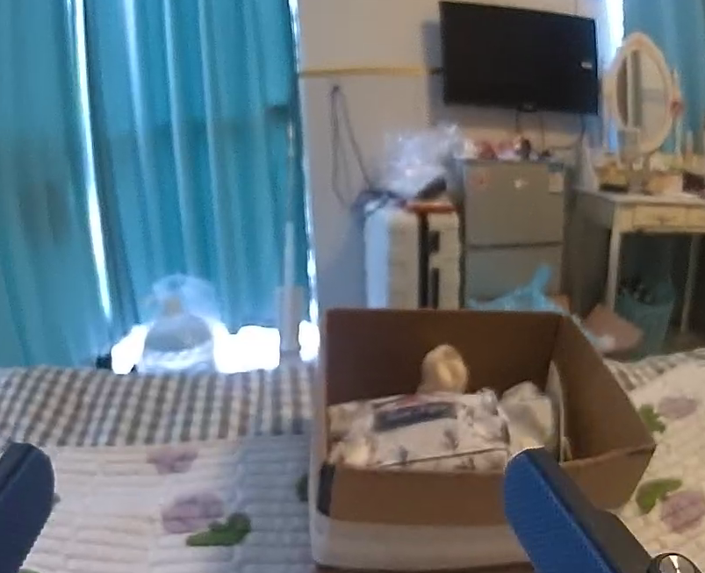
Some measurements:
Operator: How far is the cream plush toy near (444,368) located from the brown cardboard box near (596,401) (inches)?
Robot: 5.0 inches
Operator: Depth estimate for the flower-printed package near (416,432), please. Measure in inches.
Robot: 12.3 inches
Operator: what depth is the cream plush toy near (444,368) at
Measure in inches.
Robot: 16.8 inches
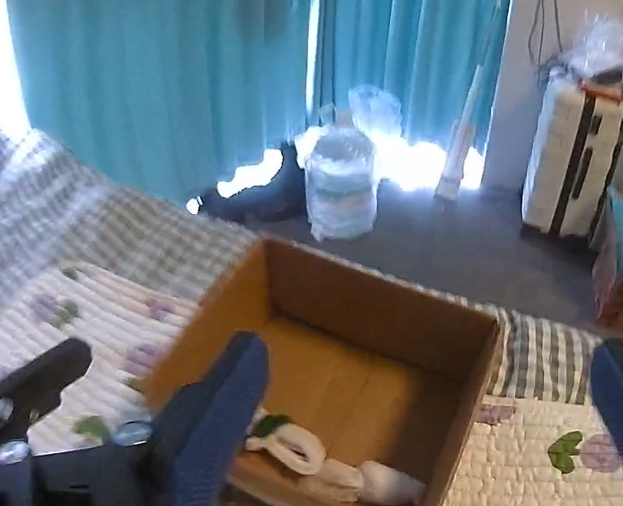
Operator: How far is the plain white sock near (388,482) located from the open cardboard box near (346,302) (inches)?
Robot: 6.4 inches
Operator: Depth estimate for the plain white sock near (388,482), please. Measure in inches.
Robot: 13.4 inches
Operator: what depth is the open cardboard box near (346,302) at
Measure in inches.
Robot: 16.6 inches
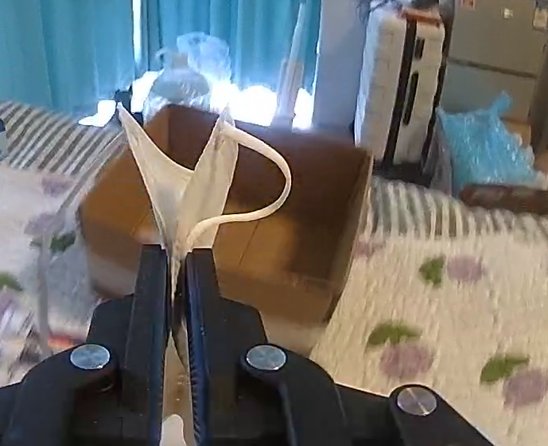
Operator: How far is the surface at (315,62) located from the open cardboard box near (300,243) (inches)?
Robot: 73.0 inches
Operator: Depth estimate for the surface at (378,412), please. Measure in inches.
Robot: 3.1 inches
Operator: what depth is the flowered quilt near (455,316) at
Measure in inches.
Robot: 17.7 inches
